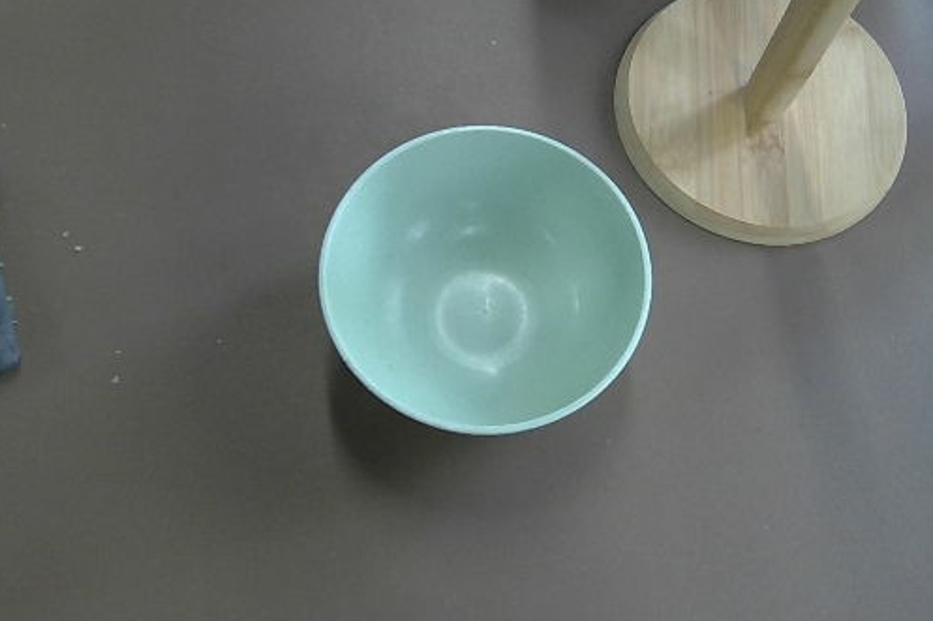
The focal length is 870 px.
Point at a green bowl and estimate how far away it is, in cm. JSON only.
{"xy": [485, 257], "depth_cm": 39.6}
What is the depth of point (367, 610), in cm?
35.7
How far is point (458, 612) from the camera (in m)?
0.359
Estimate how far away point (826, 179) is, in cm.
42.6
